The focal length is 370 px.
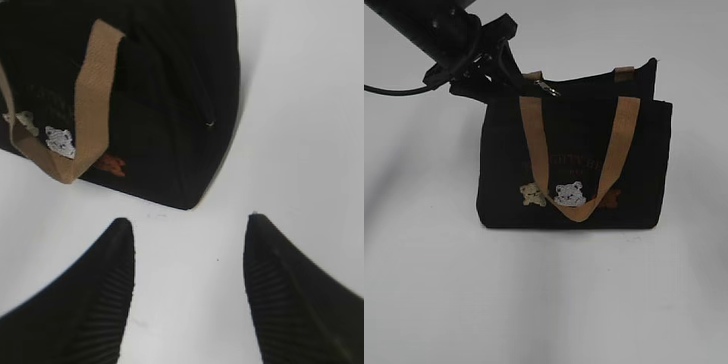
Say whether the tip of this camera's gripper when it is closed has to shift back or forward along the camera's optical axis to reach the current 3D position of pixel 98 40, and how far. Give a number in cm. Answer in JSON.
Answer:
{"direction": "forward", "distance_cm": 11.1}

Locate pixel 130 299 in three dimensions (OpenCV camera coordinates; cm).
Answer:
(-1.6, 3.5, 11.5)

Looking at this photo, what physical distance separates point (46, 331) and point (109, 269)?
0.086 feet

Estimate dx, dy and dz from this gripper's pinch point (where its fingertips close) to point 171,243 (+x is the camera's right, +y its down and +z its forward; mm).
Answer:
(-13, 38, 242)

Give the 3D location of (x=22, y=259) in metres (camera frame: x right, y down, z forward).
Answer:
(-0.157, 0.076, 0.377)

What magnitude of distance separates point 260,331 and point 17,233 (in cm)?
33.9

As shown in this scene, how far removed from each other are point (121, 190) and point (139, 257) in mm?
67

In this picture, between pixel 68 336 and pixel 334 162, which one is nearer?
pixel 68 336

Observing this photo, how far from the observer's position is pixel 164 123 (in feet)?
0.854

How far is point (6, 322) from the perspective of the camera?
68 millimetres

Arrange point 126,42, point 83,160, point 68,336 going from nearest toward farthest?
point 68,336
point 126,42
point 83,160

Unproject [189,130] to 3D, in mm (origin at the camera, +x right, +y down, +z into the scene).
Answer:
(6, -41, 288)

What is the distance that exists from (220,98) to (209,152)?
0.168 ft

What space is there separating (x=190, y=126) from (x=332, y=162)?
0.170 m

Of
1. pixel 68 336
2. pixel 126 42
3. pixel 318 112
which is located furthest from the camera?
pixel 318 112

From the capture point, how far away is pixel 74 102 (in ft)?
0.939

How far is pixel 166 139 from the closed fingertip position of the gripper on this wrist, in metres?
0.161

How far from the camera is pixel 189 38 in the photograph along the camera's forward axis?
25.6 cm

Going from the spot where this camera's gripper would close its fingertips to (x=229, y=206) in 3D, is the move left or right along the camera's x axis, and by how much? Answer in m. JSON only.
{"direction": "right", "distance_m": 0.045}

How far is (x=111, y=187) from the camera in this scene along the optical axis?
37.2 cm

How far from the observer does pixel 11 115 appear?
1.008 ft

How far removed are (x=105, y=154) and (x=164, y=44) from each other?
0.116 m

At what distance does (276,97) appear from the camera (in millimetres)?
405

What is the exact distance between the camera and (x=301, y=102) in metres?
0.399

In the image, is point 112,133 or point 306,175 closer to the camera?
point 112,133

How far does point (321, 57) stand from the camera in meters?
0.416

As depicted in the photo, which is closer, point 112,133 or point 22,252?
point 112,133
